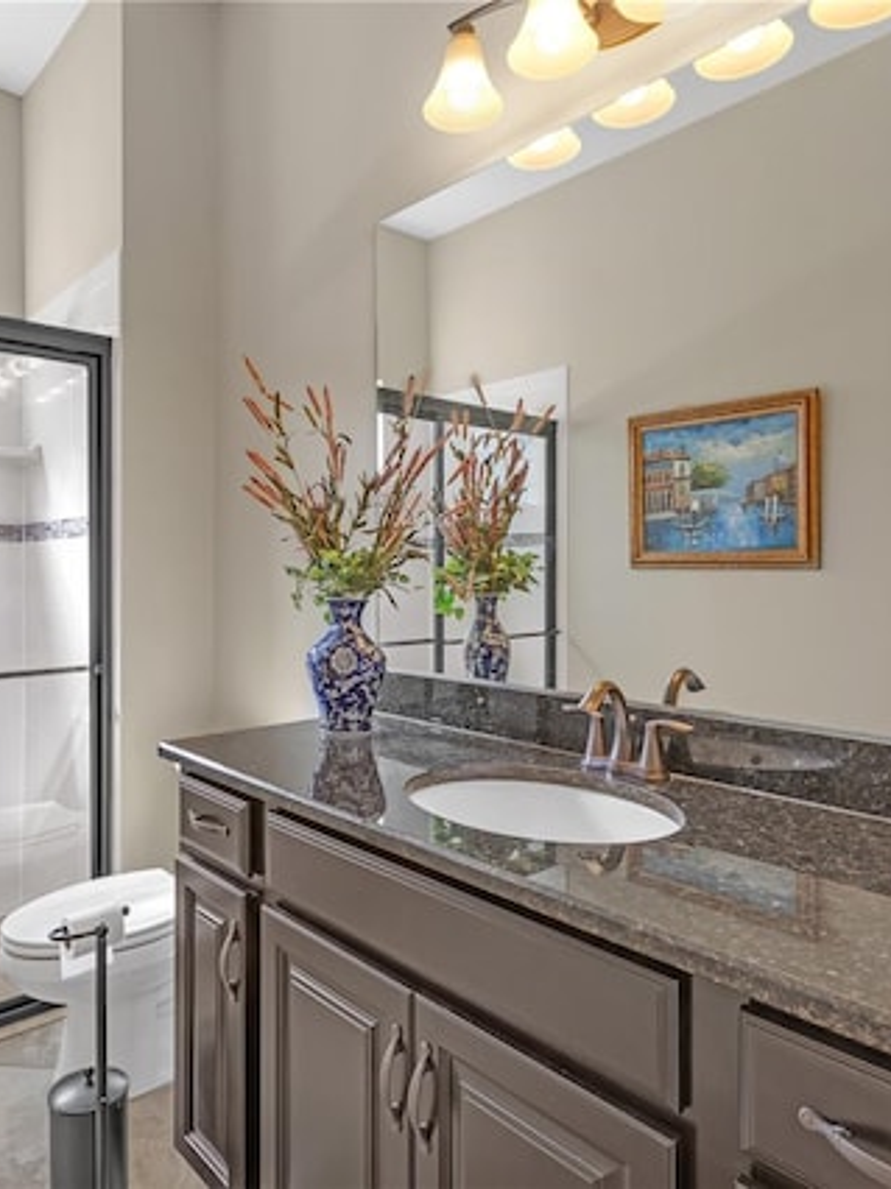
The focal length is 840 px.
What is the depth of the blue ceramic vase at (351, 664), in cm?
182.2
